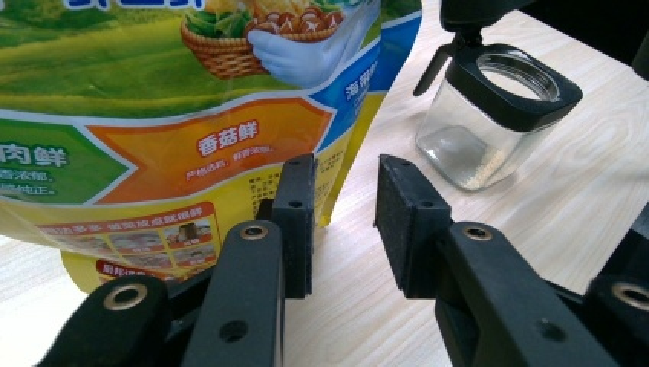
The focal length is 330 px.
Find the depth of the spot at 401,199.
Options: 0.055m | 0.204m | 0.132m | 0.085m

0.085m

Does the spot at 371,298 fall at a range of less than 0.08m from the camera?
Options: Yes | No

No

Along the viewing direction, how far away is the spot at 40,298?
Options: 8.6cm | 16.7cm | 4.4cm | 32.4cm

16.7cm

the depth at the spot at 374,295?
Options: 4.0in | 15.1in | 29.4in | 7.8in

7.8in

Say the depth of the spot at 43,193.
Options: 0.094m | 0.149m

0.094m

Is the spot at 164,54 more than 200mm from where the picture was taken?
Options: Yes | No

No

